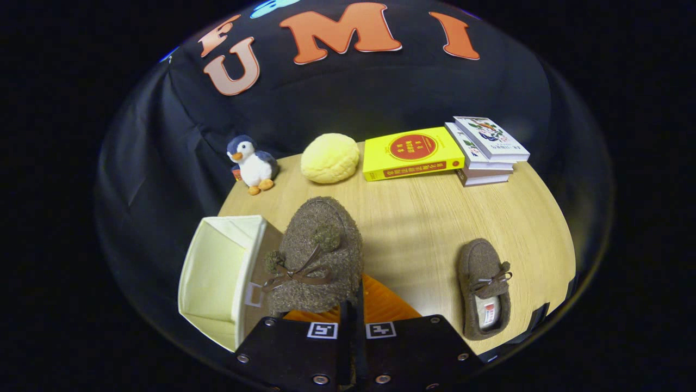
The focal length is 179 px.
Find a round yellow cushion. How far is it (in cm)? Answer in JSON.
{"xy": [329, 158], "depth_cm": 43.7}
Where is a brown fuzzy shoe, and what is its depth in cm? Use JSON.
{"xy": [318, 256], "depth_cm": 11.6}
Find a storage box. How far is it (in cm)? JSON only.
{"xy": [217, 272], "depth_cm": 28.1}
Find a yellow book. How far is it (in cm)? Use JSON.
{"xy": [411, 152], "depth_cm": 44.5}
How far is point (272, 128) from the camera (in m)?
0.682
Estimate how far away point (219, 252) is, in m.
0.304
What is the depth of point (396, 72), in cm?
42.8
